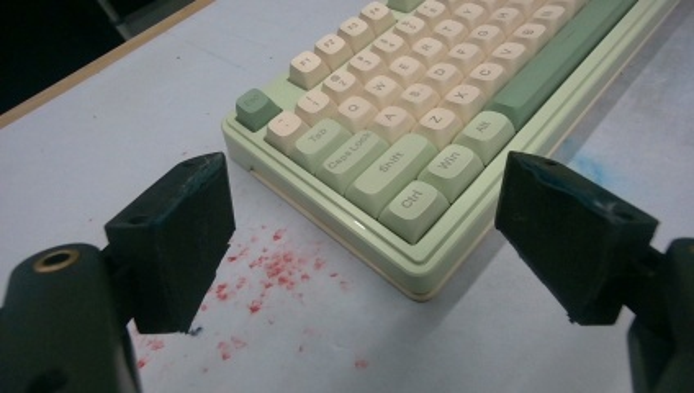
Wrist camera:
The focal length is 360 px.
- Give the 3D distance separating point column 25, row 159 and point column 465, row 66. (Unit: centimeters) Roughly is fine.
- 33 centimetres
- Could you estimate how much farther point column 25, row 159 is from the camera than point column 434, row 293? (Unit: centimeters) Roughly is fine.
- 14 centimetres
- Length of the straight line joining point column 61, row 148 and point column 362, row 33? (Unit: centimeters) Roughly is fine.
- 25 centimetres
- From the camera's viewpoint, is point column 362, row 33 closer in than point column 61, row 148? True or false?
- true
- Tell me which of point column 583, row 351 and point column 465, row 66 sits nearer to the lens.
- point column 583, row 351
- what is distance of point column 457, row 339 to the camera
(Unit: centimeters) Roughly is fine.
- 13 centimetres
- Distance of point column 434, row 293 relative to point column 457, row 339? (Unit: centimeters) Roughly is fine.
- 2 centimetres
